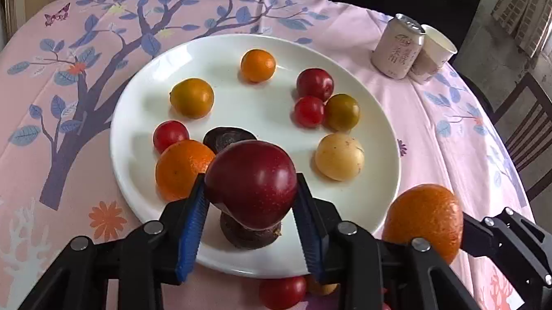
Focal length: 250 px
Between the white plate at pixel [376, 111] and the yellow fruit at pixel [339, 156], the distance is 8.7 cm.
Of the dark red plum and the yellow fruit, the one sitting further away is the yellow fruit.
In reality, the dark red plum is 3.8 cm wide.
